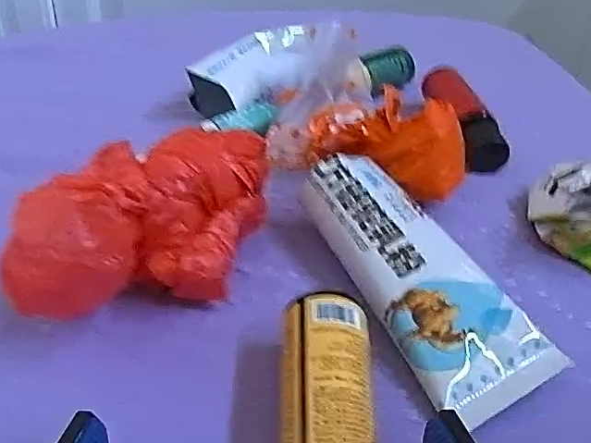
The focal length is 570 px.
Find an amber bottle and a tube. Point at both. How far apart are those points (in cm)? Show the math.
Amber bottle: at (326, 422), depth ≈ 12.3 cm
Tube: at (428, 278), depth ≈ 16.1 cm
Difference across the image ≈ 4.6 cm
Depth difference = 16.1 − 12.3 = 3.8 cm
Distance = √(difference across the image² + depth difference²) = √(4.6² + 3.8²) = 6.0 cm
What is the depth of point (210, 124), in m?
0.24
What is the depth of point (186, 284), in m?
0.17
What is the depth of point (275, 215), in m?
0.21
